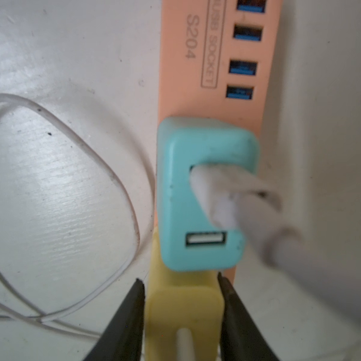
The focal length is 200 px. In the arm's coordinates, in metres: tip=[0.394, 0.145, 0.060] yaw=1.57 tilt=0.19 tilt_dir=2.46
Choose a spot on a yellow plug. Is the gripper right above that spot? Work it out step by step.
Yellow plug: pixel (184, 309)
Where the gripper would land: (179, 292)
Gap right in the image ≈ -0.001 m
Gap up in the image ≈ 0.014 m (measured in the arm's xy plane; from this camera angle, the point appears below the landing spot)
Image right, in the arm's axes = (cos(yaw), sin(yaw)) = (cos(1.57), sin(1.57)) = (0.001, 1.000)
Image up, in the arm's axes = (-sin(yaw), cos(yaw)) = (-1.000, 0.001)
Move = gap right × image right + gap up × image up = -0.001 × (0.001, 1.000) + 0.014 × (-1.000, 0.001) = (-0.014, -0.001) m
Goal = tip + move = (0.394, 0.145) + (-0.014, -0.001) = (0.380, 0.144) m
Distance to move = √((-0.014)² + (-0.001)²) = 0.014 m
Lined up (within 0.02 m)? 0.014 < 0.02, so yes
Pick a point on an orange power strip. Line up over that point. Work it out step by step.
Orange power strip: pixel (179, 93)
Where the gripper would land: (179, 292)
Gap right in the image ≈ 0.002 m
Gap up in the image ≈ 0.083 m
Image right, in the arm's axes = (cos(yaw), sin(yaw)) = (cos(1.57), sin(1.57)) = (0.001, 1.000)
Image up, in the arm's axes = (-sin(yaw), cos(yaw)) = (-1.000, 0.001)
Move = gap right × image right + gap up × image up = 0.002 × (0.001, 1.000) + 0.083 × (-1.000, 0.001) = (-0.083, 0.002) m
Goal = tip + move = (0.394, 0.145) + (-0.083, 0.002) = (0.311, 0.147) m
Distance to move = √((-0.083)² + 0.002²) = 0.083 m
Lined up to begin with (within 0.02 m)? 0.083 ≥ 0.02, so no
